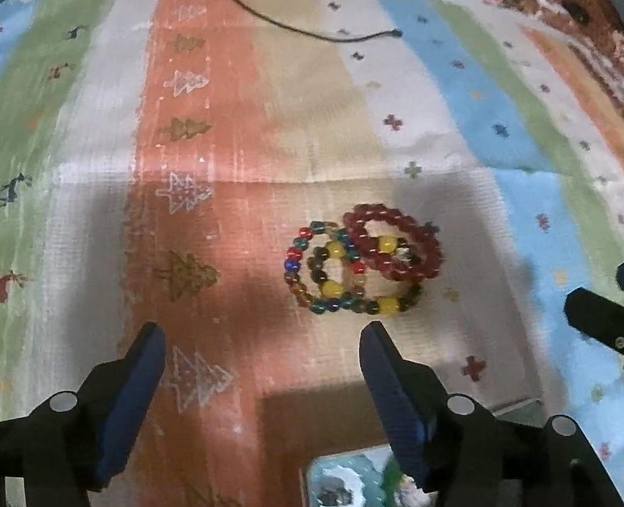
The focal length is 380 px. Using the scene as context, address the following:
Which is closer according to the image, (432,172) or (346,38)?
(432,172)

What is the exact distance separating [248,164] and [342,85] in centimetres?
14.4

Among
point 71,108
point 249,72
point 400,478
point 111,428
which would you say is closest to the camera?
point 111,428

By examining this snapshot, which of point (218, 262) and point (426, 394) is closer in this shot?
point (426, 394)

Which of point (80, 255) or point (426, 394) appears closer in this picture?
point (426, 394)

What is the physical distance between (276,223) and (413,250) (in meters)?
0.11

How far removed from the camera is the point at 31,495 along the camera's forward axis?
0.04 metres

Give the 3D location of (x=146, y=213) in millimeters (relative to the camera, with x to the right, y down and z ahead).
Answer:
(-115, -28, 247)

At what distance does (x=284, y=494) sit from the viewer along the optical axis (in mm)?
186

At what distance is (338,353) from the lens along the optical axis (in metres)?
0.23

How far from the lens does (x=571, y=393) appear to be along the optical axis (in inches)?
9.75

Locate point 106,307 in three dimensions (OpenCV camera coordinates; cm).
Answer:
(-12.6, 3.5, 21.0)

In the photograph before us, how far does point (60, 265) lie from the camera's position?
21.5 centimetres

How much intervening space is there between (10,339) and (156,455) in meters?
0.12

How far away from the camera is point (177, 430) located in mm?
186

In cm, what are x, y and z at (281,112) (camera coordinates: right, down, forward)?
(-2.5, -12.5, 32.1)

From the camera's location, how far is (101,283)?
21.6 cm

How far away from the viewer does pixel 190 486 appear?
17.3 centimetres

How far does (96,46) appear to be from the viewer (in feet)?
1.05

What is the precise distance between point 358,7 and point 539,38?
0.43m

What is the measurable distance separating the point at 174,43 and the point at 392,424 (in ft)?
1.31

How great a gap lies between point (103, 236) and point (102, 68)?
200 mm

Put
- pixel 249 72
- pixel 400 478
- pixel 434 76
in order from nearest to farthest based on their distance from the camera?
pixel 400 478 → pixel 249 72 → pixel 434 76
